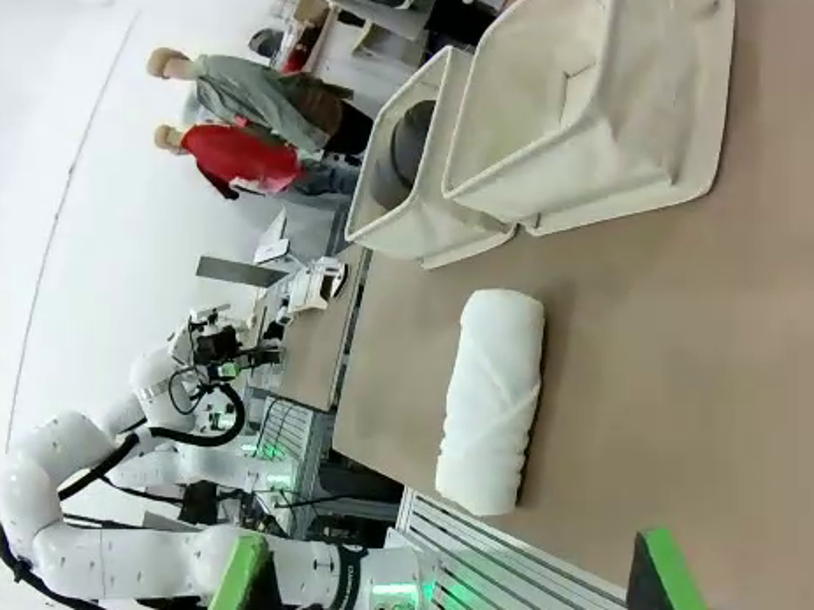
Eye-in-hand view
Q: Does a 0.035 metres opening suffice to grasp the white towel across its width? (yes/no)
A: No.
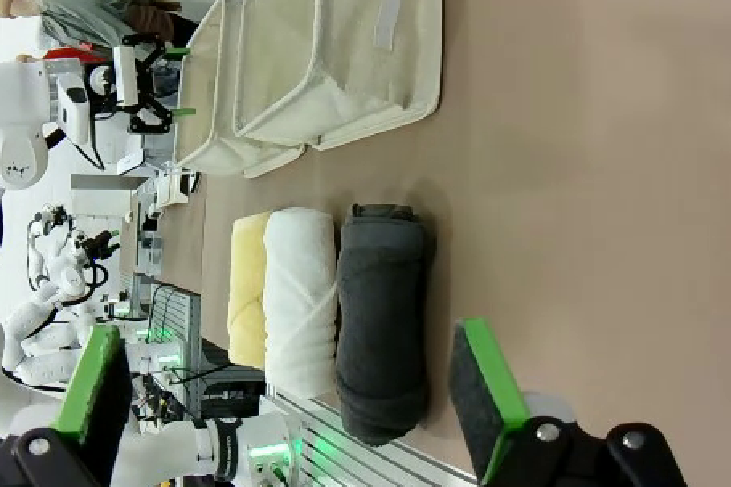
Q: Does a 0.03 metres opening suffice to grasp the dark grey towel at [383, 373] across its width? (yes/no)
A: No.
